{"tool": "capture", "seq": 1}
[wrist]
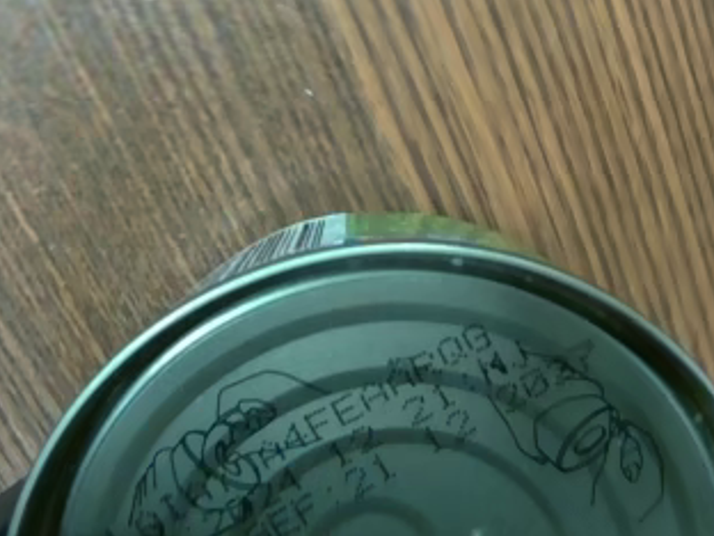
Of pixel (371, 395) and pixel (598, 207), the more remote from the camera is pixel (598, 207).
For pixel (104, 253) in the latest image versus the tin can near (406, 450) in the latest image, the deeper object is pixel (104, 253) in the latest image.
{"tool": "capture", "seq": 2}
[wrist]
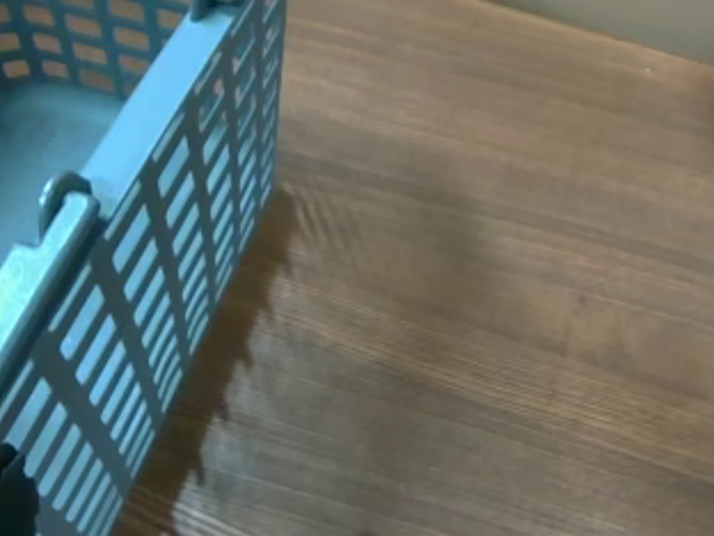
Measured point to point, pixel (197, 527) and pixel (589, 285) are 301 mm apart.
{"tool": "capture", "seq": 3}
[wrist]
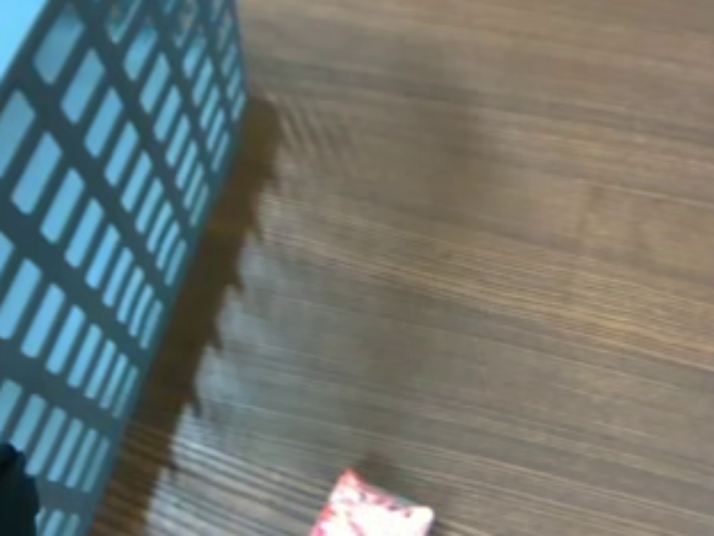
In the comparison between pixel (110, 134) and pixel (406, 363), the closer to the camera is pixel (110, 134).
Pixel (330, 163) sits 488 mm from the camera.
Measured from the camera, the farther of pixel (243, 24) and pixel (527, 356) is pixel (243, 24).
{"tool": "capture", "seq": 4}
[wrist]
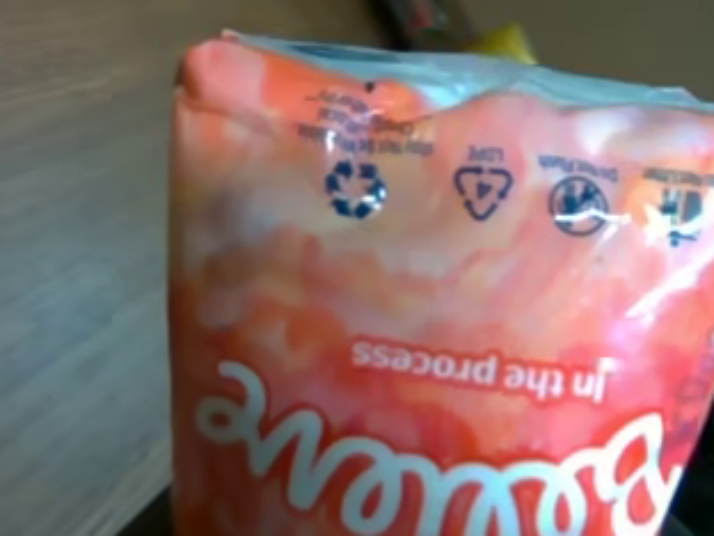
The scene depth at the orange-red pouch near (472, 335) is 65 mm.
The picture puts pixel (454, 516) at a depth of 69 mm.
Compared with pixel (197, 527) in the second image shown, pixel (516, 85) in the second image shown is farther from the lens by 192 mm.
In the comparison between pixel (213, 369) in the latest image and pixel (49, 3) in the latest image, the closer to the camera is pixel (213, 369) in the latest image.
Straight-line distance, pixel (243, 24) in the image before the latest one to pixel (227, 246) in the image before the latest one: 181 mm.
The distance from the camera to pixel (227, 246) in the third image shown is 469 mm.
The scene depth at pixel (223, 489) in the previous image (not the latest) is 410 mm.
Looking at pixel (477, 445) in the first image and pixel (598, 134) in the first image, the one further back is pixel (598, 134) in the first image.
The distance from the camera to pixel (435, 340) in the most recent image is 66 mm.
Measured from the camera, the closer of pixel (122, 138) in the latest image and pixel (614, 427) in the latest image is pixel (614, 427) in the latest image.
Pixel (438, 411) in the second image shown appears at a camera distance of 471 mm.
